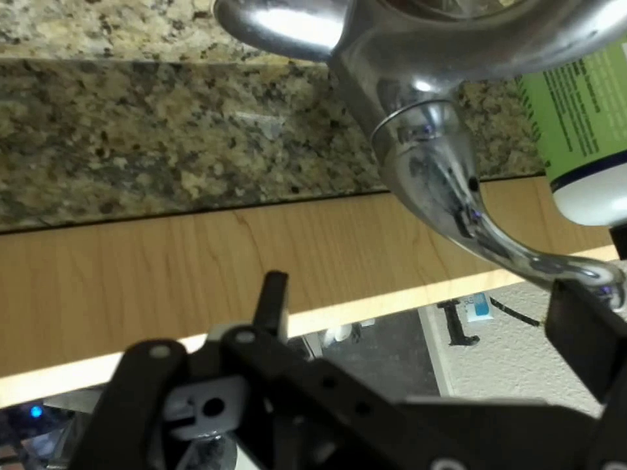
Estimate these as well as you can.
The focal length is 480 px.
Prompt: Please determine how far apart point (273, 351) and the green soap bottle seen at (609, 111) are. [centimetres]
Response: 20.4 centimeters

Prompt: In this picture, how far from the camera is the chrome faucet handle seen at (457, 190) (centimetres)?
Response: 19.9 centimeters

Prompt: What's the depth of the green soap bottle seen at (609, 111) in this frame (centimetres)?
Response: 22.1 centimeters

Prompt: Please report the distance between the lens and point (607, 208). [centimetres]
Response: 23.1 centimeters

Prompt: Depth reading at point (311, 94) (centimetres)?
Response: 26.9 centimeters

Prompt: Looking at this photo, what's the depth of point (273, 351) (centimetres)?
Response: 10.9 centimeters

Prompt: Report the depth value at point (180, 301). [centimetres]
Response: 21.4 centimeters

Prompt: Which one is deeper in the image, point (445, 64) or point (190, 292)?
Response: point (190, 292)

